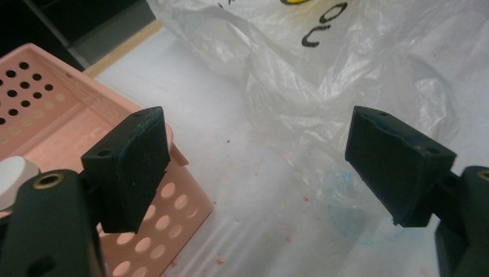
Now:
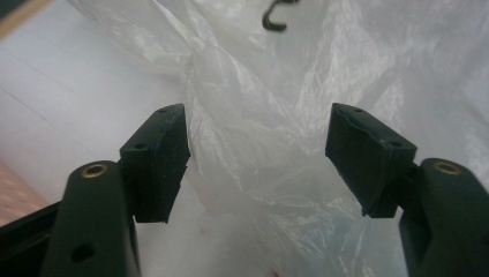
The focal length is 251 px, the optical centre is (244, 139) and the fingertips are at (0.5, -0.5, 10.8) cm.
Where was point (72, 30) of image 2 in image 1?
[168, 50]
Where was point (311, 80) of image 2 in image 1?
[332, 73]
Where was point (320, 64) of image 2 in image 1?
[339, 62]
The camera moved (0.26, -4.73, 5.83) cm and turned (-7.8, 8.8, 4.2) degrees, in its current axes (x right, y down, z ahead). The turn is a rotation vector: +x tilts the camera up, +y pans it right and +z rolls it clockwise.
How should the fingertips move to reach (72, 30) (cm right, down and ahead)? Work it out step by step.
Match in image 1: (168, 50)
Lens distortion: small
With the camera's turn undone = (168, 50) rotated by (7.8, -8.8, -4.2) degrees = (108, 10)
Parallax in x = 108 − 72 = 36 px
Pixels from centre = 108 − 244 = -136 px
Depth = (focal length × move right − pixels from centre × move ahead) ÷ parallax = (251 × 0.26 − (-136) × 5.83) ÷ 36 = (65.26 − (-792.88)) ÷ 36 = 858.14 ÷ 36 = 23.8 cm
Right of the camera ≈ -16.6 cm
Down from the camera ≈ -10.4 cm
From the fingertips = (right, down, depth) − fingertips = (-16.6, -10.4, 23.8) − (0.5, -0.5, 10.8) = (-17.1, -9.9, 13.0) cm
Would closing now pinch that exact spot? no
